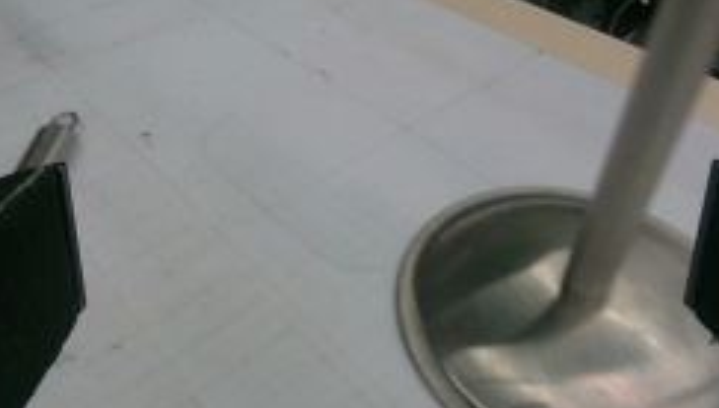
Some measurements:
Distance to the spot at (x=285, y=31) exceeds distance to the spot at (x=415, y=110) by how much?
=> Around 2.7 inches.
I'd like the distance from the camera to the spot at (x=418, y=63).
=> Around 16.4 inches.
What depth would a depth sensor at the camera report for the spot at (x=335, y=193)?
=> Around 12.7 inches.
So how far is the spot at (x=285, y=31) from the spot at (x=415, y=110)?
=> Around 5.1 inches.
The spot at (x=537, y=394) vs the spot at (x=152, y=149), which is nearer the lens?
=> The spot at (x=537, y=394).
